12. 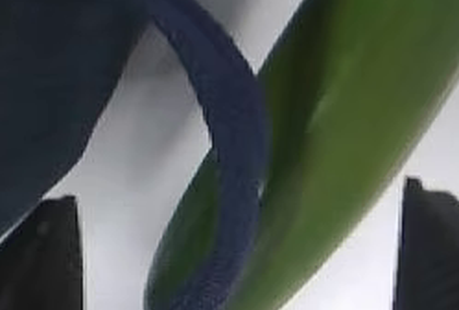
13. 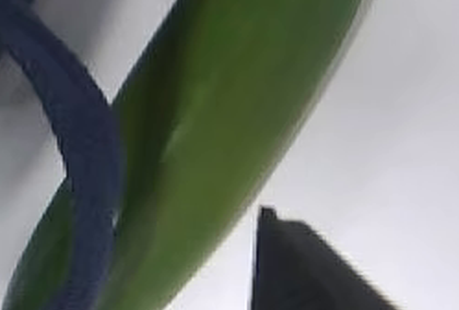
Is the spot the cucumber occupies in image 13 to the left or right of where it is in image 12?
Left

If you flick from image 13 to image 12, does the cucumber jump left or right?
Right

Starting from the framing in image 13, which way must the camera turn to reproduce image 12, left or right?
Left

